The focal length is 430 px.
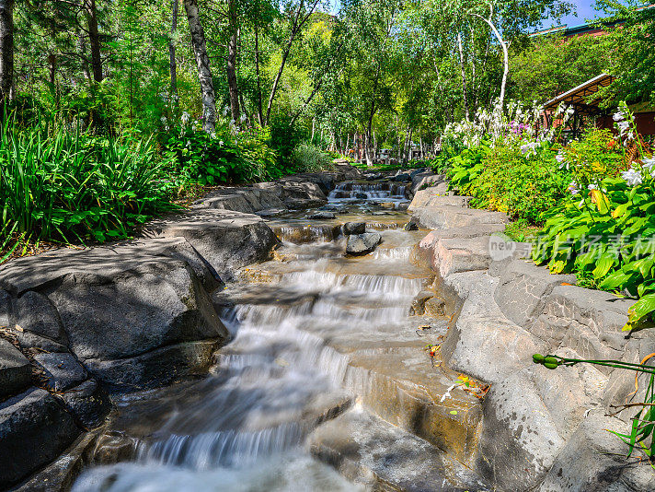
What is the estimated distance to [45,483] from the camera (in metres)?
3.12

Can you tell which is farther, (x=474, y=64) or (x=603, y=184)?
(x=474, y=64)

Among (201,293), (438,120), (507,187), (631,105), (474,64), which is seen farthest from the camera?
(438,120)

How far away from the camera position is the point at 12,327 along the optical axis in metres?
3.95

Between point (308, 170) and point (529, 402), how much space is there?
17271 millimetres

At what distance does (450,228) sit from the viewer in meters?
6.84

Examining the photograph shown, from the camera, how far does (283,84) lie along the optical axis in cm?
3701

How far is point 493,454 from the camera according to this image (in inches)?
123

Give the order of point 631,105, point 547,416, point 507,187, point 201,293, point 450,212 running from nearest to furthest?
point 547,416 → point 201,293 → point 507,187 → point 450,212 → point 631,105

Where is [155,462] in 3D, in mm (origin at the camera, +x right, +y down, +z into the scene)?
(-1397, 1763, 3514)

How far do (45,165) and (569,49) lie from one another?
36.0 meters

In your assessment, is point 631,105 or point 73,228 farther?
point 631,105

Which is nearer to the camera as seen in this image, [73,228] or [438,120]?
[73,228]

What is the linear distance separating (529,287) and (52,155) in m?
6.05

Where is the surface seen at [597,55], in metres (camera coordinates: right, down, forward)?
(18.01, -12.68, 29.01)

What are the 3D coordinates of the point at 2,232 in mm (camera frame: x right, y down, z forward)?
(-3765, -154, 4987)

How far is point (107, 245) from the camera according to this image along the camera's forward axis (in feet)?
18.1

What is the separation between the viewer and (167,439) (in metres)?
3.63

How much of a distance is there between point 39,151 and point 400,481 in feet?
18.7

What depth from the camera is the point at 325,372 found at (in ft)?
14.7

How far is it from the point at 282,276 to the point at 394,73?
2895 centimetres

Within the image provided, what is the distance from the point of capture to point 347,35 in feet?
76.0

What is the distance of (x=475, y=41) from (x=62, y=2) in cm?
1896
